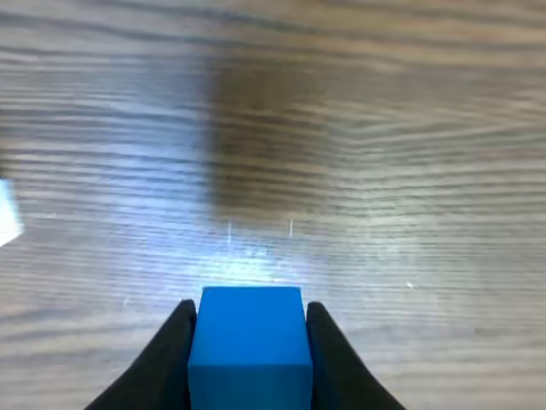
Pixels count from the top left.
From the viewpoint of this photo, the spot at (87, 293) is 16.9 cm away.
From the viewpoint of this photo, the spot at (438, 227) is 15.9 cm away.
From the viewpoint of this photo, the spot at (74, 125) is 14.5 cm away.
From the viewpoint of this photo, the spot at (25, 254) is 16.3 cm away.
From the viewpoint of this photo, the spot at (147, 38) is 13.5 cm away.
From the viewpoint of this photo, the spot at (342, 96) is 14.3 cm away.
